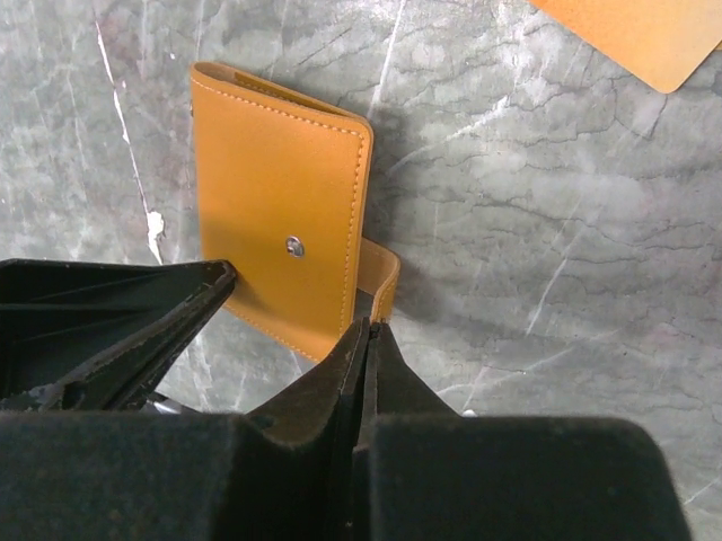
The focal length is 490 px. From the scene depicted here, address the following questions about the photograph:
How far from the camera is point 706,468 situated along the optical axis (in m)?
0.147

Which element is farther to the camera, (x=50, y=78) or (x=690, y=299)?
(x=50, y=78)

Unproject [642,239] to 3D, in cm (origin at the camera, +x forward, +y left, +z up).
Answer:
(12.9, -7.7, 0.8)

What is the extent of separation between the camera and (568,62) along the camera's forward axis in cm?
12.1

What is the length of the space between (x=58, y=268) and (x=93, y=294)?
0.048ft

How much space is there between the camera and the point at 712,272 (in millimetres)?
123

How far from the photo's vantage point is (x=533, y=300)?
0.155 meters

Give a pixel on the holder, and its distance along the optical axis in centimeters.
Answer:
(279, 203), 17.5 centimeters

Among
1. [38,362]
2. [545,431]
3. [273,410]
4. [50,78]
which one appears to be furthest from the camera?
[50,78]

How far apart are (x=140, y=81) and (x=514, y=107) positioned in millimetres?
159

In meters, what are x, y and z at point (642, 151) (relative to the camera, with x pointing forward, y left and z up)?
(0.121, -0.072, 0.030)

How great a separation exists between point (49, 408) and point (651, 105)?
0.176m

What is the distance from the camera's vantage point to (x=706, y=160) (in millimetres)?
114

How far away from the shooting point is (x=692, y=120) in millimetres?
112

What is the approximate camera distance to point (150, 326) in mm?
173

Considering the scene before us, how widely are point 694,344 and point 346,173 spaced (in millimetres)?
113

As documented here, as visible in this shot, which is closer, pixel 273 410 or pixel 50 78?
pixel 273 410

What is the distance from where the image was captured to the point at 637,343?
0.466ft
